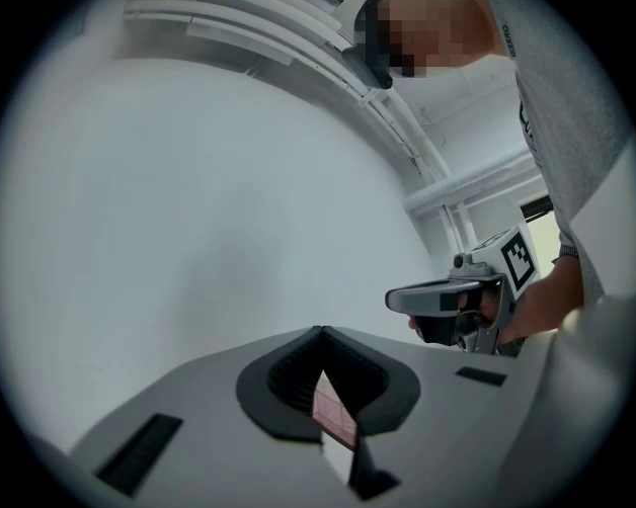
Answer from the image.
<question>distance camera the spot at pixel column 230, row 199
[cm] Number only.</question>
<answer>39</answer>
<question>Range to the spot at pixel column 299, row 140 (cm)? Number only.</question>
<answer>63</answer>
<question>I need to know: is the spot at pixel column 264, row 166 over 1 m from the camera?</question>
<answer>no</answer>
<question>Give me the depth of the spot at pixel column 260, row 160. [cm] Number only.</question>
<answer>48</answer>
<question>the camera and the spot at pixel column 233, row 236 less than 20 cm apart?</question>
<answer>no</answer>
